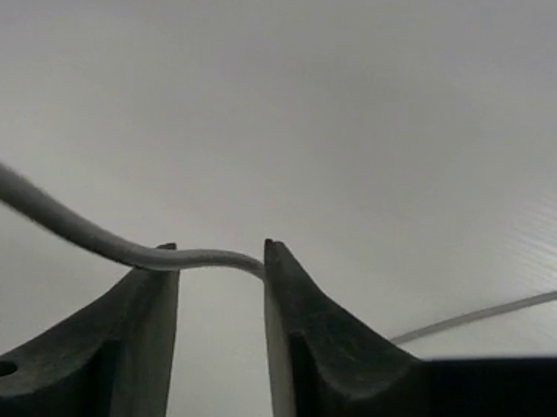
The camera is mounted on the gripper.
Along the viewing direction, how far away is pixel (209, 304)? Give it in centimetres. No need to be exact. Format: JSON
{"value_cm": 37}

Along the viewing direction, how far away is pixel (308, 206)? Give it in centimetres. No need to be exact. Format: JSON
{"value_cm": 37}

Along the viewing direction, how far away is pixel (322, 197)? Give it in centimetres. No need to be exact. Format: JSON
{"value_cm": 37}

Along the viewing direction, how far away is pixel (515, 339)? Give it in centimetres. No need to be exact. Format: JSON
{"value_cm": 31}

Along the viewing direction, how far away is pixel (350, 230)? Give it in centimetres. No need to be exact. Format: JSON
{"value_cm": 36}

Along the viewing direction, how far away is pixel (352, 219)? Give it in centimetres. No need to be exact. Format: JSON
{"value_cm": 36}

